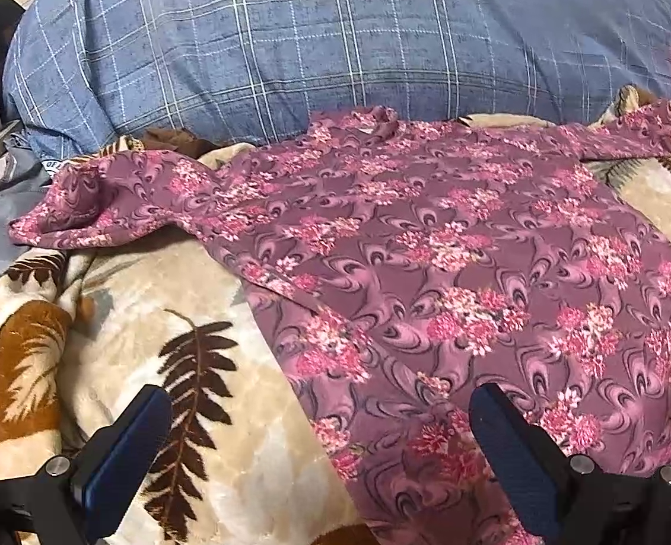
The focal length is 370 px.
1. depth of point (30, 209)
Reply in plain English.
36.2 cm, roughly.
2. depth of point (122, 169)
Reply in plain English.
38.5 cm, roughly.
3. depth of point (481, 88)
Reply in plain English.
50.3 cm, roughly.
